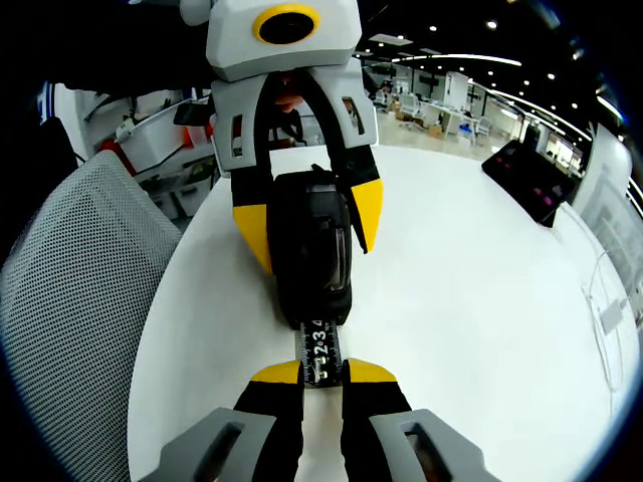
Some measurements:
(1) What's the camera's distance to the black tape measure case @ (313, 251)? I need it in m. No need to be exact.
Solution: I'd say 0.11 metres.
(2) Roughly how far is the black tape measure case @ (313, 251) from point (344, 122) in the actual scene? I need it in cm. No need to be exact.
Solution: Around 8 centimetres.
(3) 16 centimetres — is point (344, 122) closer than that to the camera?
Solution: yep
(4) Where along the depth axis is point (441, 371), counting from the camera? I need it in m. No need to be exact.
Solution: Looks like 0.12 metres.
